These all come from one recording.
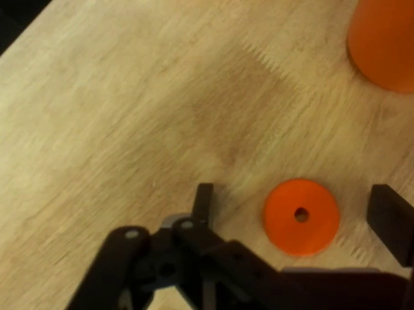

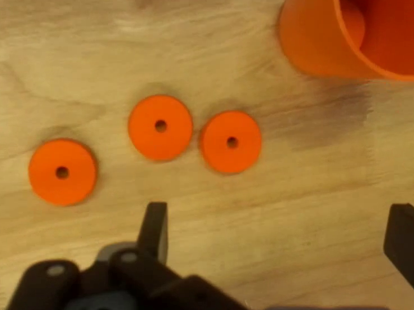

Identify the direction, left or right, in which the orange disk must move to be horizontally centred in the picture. right
